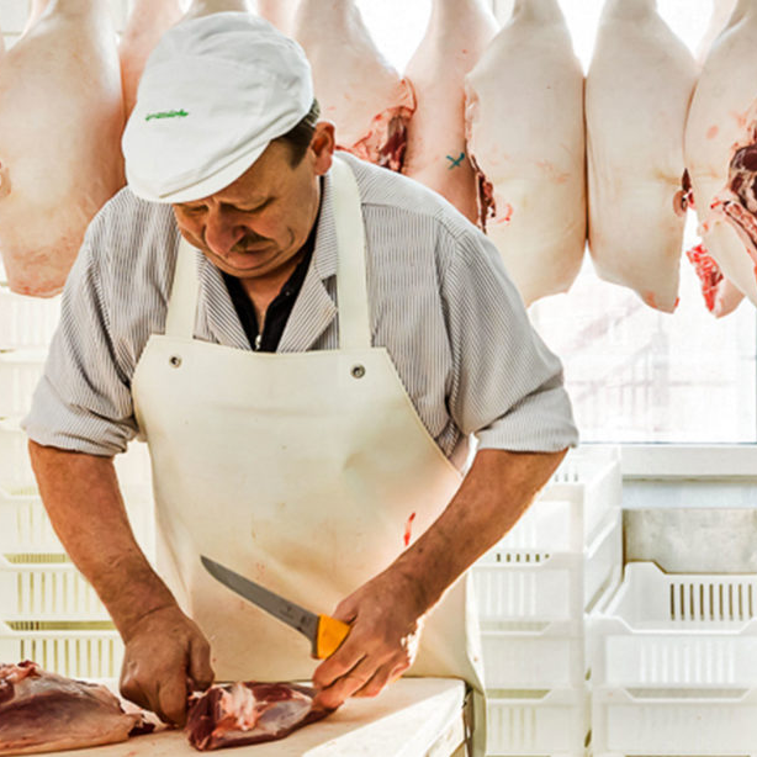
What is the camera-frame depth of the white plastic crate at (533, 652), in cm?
309.0
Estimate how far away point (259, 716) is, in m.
1.551
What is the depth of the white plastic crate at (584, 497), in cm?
342.5
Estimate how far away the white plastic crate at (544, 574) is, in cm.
309.2
